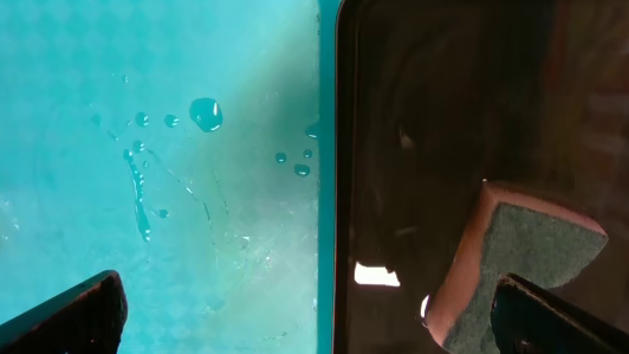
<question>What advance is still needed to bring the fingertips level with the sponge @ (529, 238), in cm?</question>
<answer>7.8</answer>
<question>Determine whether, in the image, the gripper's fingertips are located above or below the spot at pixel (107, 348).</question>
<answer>above</answer>
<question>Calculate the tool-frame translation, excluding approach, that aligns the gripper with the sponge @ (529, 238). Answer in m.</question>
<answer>right: 0.106, down: 0.042</answer>
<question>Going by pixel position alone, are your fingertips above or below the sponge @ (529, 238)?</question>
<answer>below</answer>
